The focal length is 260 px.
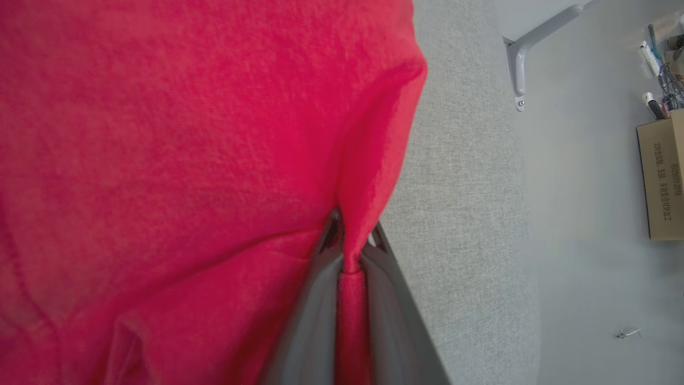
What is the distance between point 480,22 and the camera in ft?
0.684

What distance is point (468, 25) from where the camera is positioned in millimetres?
198

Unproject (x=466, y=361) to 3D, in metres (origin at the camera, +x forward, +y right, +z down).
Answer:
(0.160, 0.078, 0.105)

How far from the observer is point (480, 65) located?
19.5 centimetres

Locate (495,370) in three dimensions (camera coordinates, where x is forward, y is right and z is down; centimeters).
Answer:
(17.0, 10.2, 11.9)

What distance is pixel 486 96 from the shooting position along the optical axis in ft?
0.624

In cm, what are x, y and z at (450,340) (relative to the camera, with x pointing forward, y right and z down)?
(15.5, 6.5, 8.8)

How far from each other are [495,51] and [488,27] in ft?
0.074

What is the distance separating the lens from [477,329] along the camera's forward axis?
16.6 centimetres

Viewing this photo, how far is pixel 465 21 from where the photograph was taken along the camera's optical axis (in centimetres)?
19.6

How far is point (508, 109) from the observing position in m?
0.206

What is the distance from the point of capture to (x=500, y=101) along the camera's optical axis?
20.1 cm

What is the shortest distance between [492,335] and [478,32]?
0.736 feet

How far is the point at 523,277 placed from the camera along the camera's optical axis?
190 millimetres
